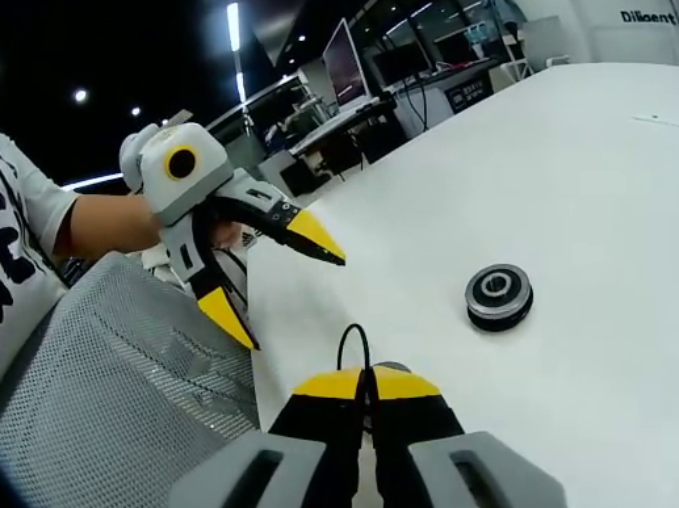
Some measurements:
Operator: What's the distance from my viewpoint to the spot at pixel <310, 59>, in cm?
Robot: 437.9
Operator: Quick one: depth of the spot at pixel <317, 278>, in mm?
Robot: 311
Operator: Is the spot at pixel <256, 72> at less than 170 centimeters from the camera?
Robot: No.
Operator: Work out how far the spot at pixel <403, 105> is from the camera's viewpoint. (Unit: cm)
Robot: 187.5
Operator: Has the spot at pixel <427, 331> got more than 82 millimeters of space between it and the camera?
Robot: Yes.
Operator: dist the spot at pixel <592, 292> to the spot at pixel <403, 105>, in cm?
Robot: 213.4
